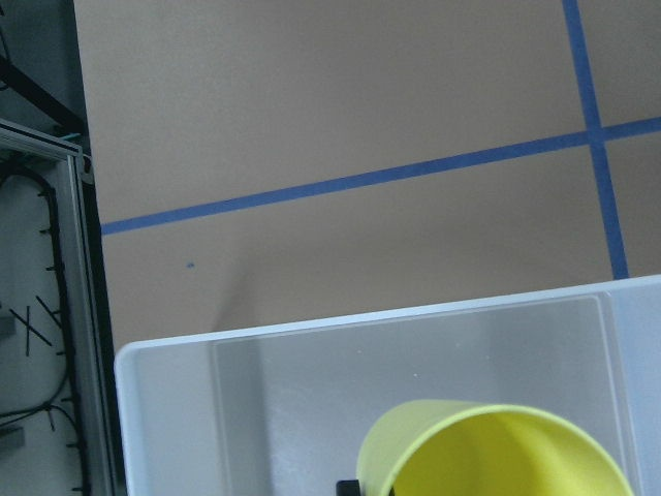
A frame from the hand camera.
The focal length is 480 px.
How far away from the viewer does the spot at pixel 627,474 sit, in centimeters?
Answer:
~31.3 centimeters
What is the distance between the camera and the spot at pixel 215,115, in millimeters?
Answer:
~348 millimeters
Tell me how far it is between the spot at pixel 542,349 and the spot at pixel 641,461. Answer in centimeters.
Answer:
~9.5 centimeters
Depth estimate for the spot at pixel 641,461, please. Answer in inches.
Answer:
~12.2 inches
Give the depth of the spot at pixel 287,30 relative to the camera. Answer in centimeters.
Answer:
~34.2 centimeters
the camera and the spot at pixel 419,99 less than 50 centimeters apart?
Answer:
yes
